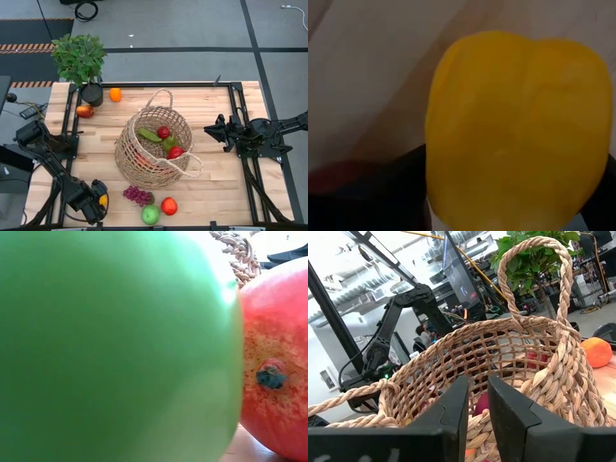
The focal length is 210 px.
farther from camera: the pepper at (517,122) or the surface at (582,31)?
[A] the surface at (582,31) [B] the pepper at (517,122)
A
How far away does the surface at (526,187) sit from the point where this was shot?
[A] 26 millimeters [B] 43 millimeters [C] 71 millimeters
C
How far do you reckon the surface at (527,106) is from the pepper at (517,122)? A rough figure will do.
6 millimeters
Give the depth of the surface at (598,186) relative to the camera.
[A] 114 millimeters [B] 73 millimeters
B
What depth would a depth sensor at the camera report for the surface at (375,186)?
[A] 122 millimeters [B] 63 millimeters
B
